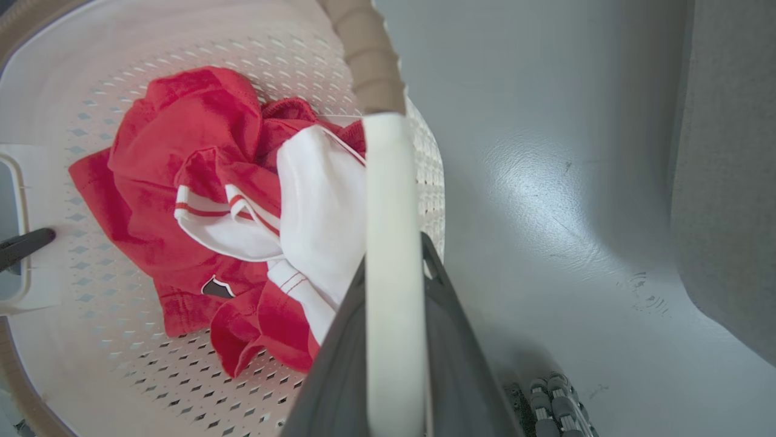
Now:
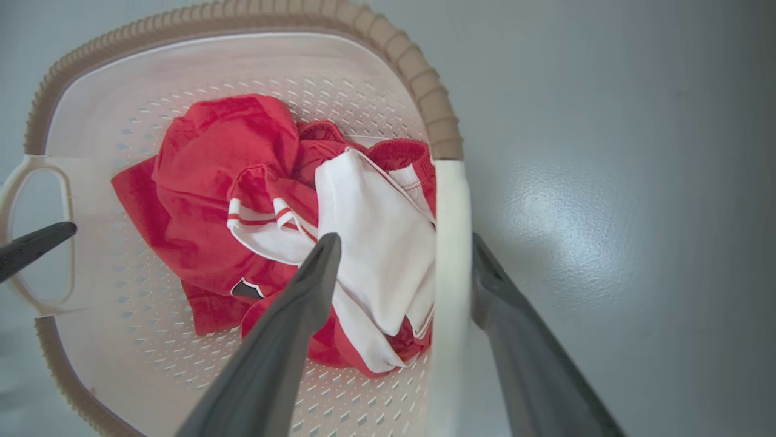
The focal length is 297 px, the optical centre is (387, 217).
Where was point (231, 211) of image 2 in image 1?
moved
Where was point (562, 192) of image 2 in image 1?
[544, 69]
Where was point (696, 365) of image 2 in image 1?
[629, 180]
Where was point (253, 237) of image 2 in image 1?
moved
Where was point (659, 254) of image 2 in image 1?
[607, 108]
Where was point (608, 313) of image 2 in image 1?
[572, 151]
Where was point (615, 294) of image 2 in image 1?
[577, 137]
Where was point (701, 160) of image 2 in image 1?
[637, 43]
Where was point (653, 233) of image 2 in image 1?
[603, 94]
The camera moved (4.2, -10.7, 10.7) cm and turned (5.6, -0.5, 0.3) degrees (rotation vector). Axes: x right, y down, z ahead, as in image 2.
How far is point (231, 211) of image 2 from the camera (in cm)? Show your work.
Match in image 1: it moved, so can't triangulate
Estimated depth ≈ 16.2 cm
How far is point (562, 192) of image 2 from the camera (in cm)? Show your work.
Match in image 1: (544, 69)
Lens distortion: small
Corrected for the turn = (544, 69) rotated by (-5.6, 0.5, -0.3) degrees = (540, 102)
Parallax in y = 102 - 192 = -90 px
Pixels from centre = 102 - 217 = -115 px
Depth = (focal length * move down - pixels from centre * move ahead) / parallax = (297 * (-10.7) - (-115) * 10.7) / (-90) = (-3177.9 - (-1230.5)) / (-90) = -1947.4 / (-90) = 21.6 cm
